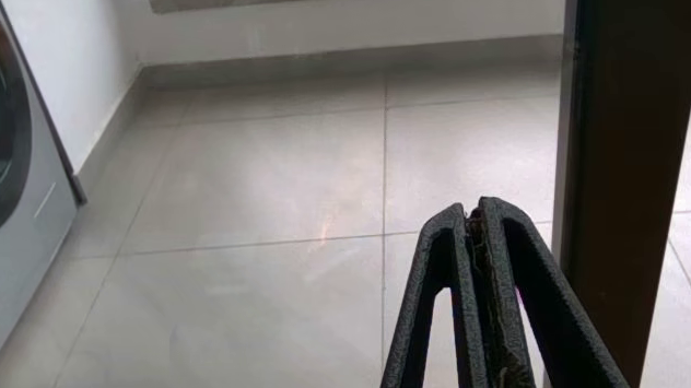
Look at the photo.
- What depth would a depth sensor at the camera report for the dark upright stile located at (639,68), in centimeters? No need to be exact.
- 50 cm.
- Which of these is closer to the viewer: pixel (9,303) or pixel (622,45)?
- Pixel (622,45) is nearer.
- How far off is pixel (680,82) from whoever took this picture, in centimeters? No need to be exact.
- 51 cm, roughly.
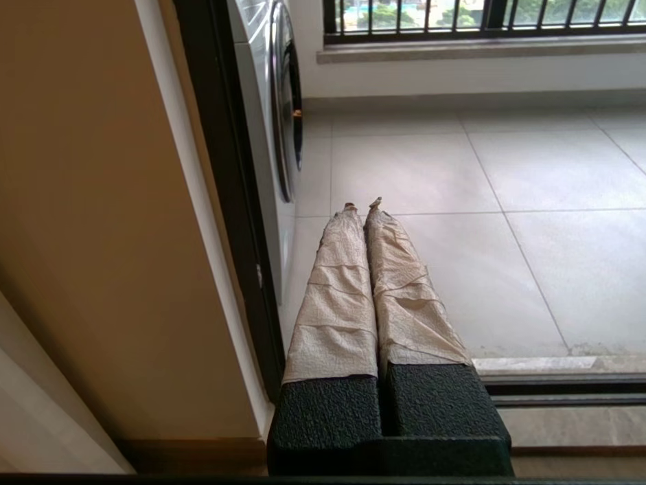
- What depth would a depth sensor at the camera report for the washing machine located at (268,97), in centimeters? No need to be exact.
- 90 cm.
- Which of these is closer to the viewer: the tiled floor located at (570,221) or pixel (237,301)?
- Pixel (237,301) is nearer.
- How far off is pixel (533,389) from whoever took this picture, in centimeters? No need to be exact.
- 107 cm, roughly.
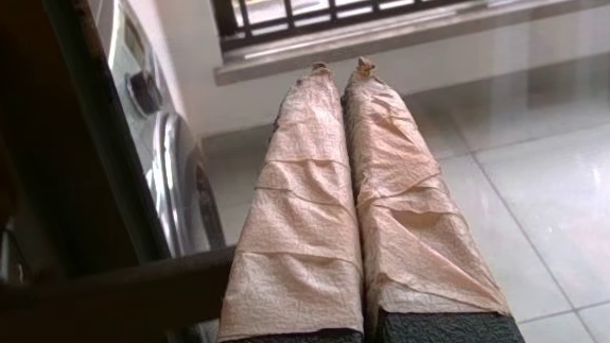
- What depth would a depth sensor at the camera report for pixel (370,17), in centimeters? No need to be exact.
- 197 cm.
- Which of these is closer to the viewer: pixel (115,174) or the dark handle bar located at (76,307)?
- The dark handle bar located at (76,307) is nearer.
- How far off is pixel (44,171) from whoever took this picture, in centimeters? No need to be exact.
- 21 cm, roughly.
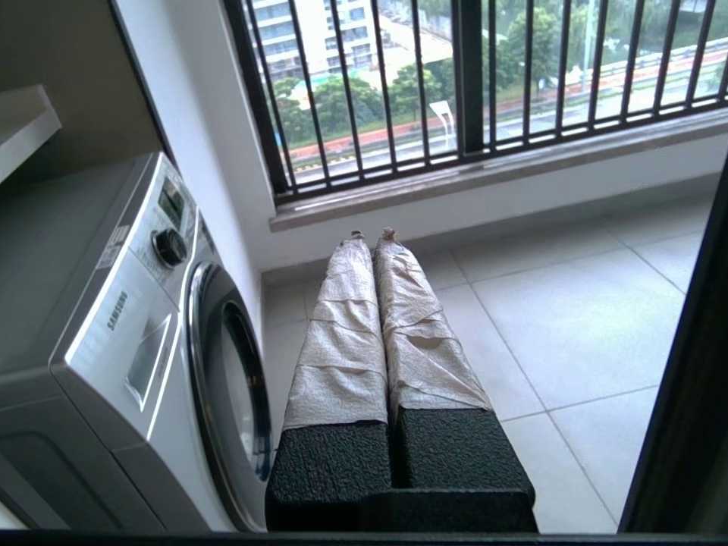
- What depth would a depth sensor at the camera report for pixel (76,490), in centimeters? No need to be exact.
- 51 cm.
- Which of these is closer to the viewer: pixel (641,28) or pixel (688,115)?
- Pixel (641,28) is nearer.
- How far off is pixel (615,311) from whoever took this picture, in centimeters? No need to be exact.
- 161 cm, roughly.
